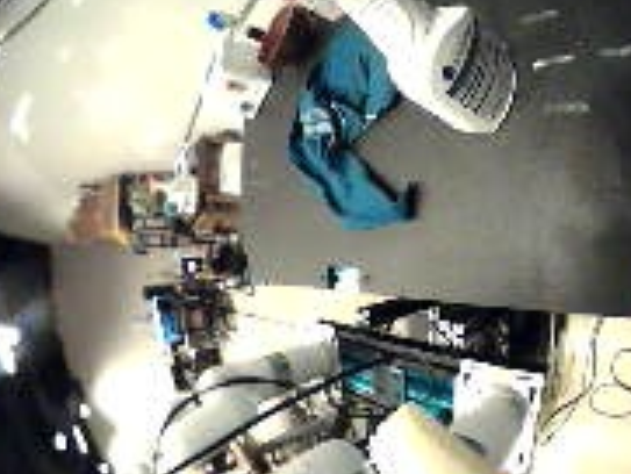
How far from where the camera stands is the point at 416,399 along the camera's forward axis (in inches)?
16.25

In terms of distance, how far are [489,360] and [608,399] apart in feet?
2.870

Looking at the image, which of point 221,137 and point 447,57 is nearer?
point 447,57

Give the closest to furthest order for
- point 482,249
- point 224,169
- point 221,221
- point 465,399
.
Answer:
point 482,249 → point 465,399 → point 224,169 → point 221,221

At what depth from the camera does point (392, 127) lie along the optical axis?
0.383m

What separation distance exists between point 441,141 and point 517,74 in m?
0.127

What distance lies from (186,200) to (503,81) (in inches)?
66.42

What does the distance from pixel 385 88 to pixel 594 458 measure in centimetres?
148.4

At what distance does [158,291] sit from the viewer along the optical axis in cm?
469.3

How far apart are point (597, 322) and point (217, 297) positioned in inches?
194.10

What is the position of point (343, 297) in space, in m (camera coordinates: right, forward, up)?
(0.180, 1.768, -0.413)

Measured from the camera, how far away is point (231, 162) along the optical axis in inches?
58.99

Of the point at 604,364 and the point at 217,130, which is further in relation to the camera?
the point at 217,130

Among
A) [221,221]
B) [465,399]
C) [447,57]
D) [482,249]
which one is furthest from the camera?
[221,221]

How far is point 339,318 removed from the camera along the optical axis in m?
1.809

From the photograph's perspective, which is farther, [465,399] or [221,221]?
[221,221]

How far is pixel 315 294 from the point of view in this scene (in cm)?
206.6

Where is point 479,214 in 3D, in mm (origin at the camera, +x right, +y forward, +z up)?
(182, 262, 32)

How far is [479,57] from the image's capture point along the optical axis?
0.179 metres

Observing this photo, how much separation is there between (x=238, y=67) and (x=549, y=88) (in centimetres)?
81.5

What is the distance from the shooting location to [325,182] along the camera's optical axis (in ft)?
1.629

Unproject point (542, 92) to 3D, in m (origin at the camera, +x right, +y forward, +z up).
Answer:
(0.223, 0.196, 0.170)

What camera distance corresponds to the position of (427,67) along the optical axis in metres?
0.171
